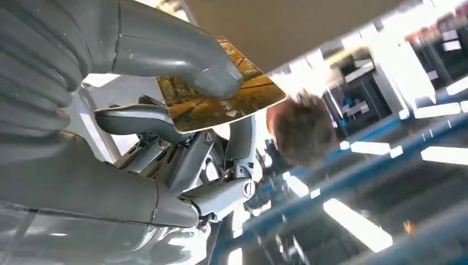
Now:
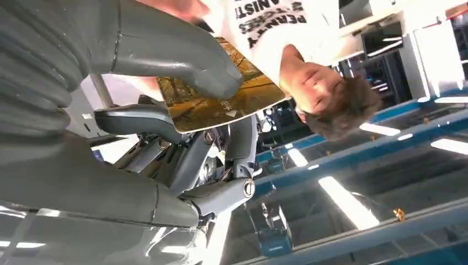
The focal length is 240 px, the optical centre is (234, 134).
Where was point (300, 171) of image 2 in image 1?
[304, 200]
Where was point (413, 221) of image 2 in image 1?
[424, 232]
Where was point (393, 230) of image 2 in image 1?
[407, 243]
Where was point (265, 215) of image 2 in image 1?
[281, 249]
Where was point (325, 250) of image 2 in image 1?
out of view
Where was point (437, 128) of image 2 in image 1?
[423, 139]
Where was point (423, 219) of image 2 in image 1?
[433, 229]
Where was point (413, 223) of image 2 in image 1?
[424, 235]
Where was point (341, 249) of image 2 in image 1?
out of view
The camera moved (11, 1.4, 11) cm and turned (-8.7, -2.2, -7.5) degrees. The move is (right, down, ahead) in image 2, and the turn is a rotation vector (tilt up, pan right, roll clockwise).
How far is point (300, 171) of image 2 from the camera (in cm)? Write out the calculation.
Same point in image 1: (304, 200)
Lens distortion: small
Corrected for the turn = (304, 200) rotated by (8.7, 2.2, 7.5) degrees = (305, 172)
Parallax in x = 305 - 300 = 5 px, too small to triangulate
Estimated depth ≈ 400.5 cm
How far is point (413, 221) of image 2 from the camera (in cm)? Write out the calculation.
Same point in image 1: (424, 232)
Lens distortion: small
Corrected for the turn = (424, 232) rotated by (8.7, 2.2, 7.5) degrees = (416, 217)
Parallax in y = 217 - 221 = -4 px, too small to triangulate
Estimated depth ≈ 202.3 cm
